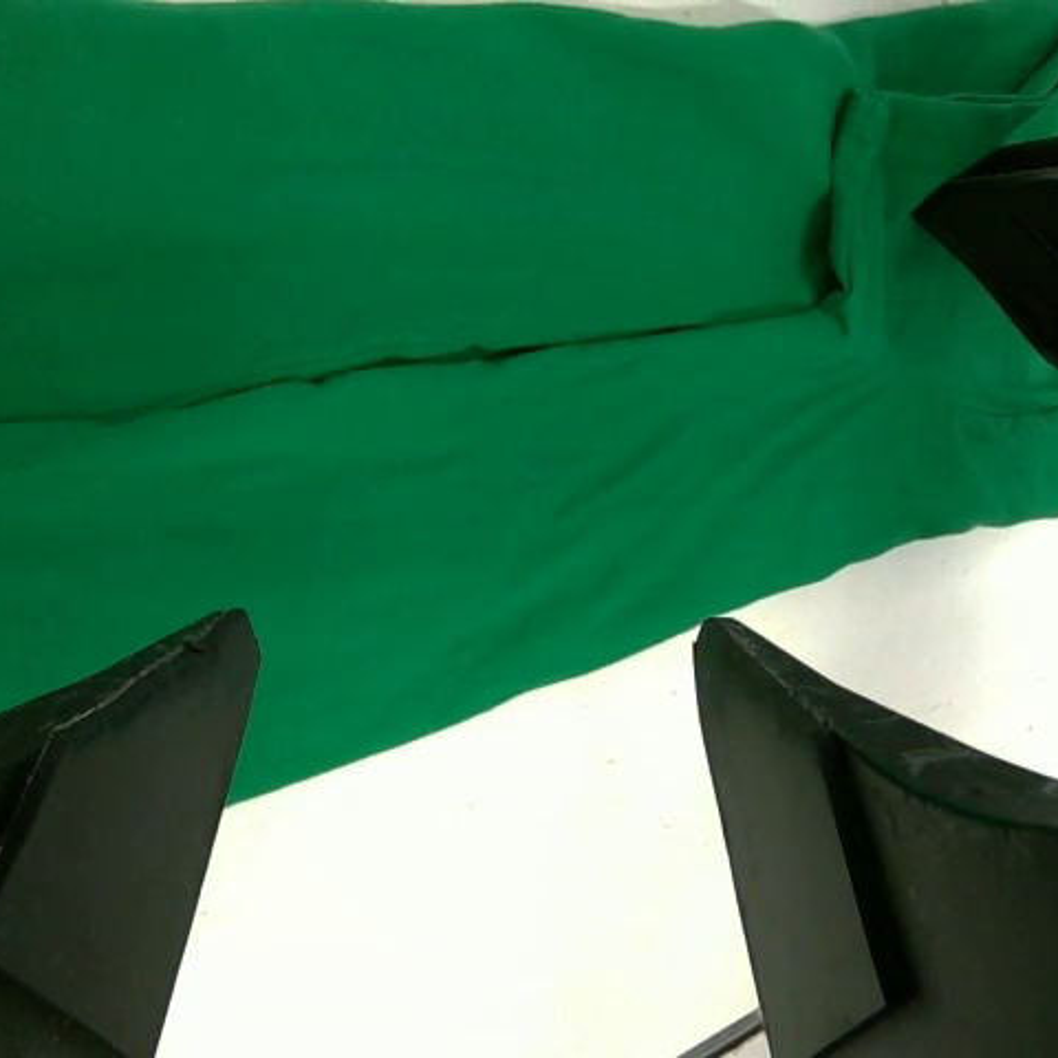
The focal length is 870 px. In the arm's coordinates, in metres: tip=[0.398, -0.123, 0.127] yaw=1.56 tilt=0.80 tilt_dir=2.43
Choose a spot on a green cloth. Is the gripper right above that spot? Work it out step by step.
Green cloth: at (486, 347)
Spot straight below the gripper: (270, 500)
Offset right in the image ≈ 0.067 m
Offset up in the image ≈ 0.038 m
Image right, in the arm's axes = (cos(yaw), sin(yaw)) = (cos(1.56), sin(1.56)) = (0.011, 1.000)
Image up, in the arm's axes = (-sin(yaw), cos(yaw)) = (-1.000, 0.011)
Move = offset right × image right + offset up × image up = 0.067 × (0.011, 1.000) + 0.038 × (-1.000, 0.011) = (-0.037, 0.067) m
Goal = tip + move = (0.398, -0.123) + (-0.037, 0.067) = (0.361, -0.056) m
Length of the move = √((-0.037)² + 0.067²) = 0.077 m
Lined up (within 0.02 m)? 0.077 ≥ 0.02, so no
